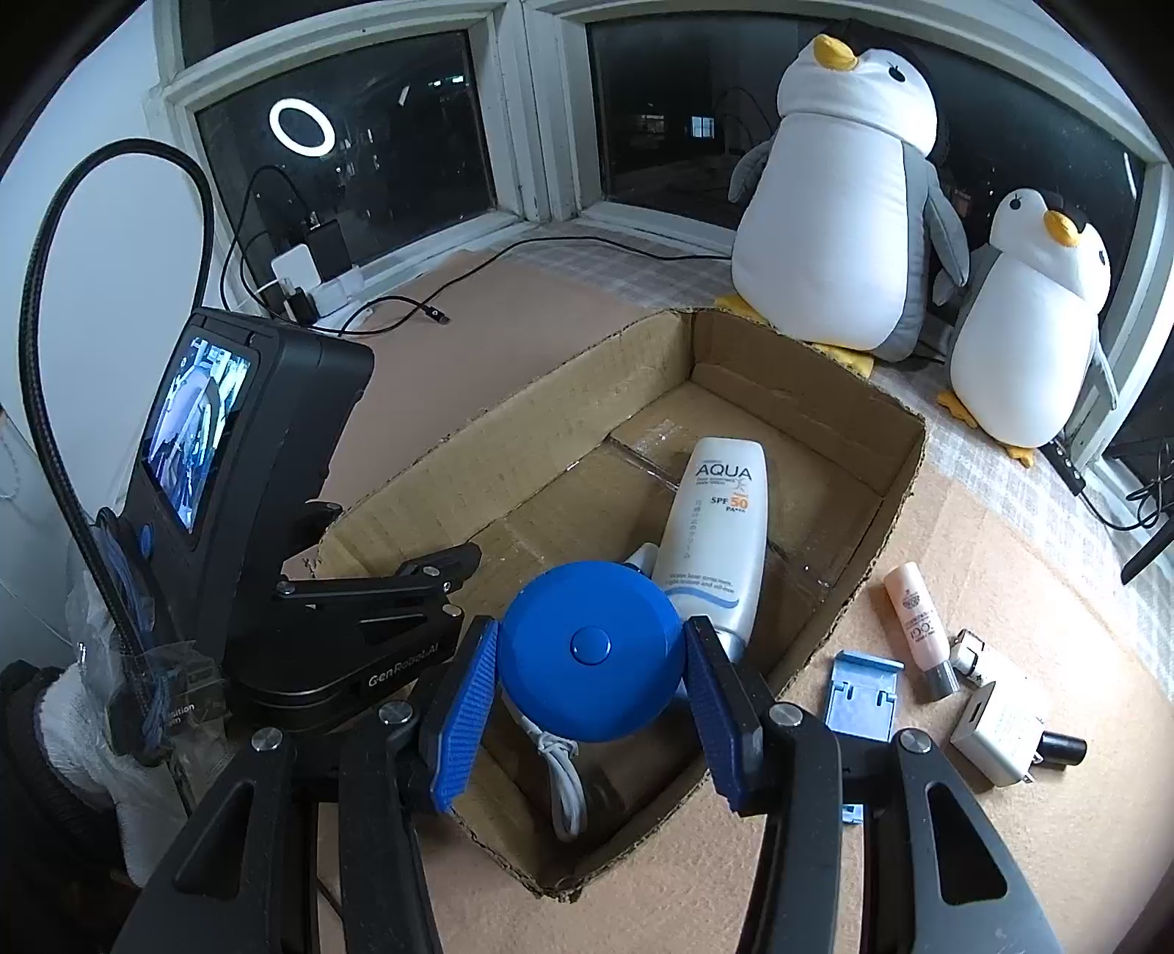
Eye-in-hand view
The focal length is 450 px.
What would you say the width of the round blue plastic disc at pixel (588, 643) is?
Probably around 4.7cm.
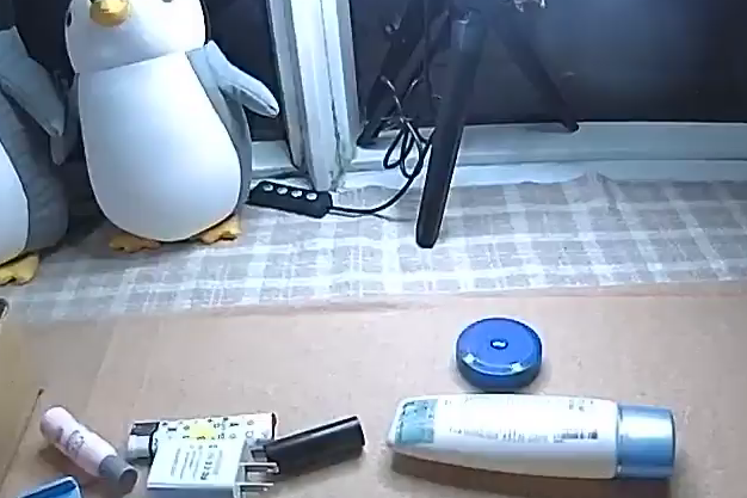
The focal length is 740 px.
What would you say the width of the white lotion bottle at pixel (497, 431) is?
Probably around 3.9cm.
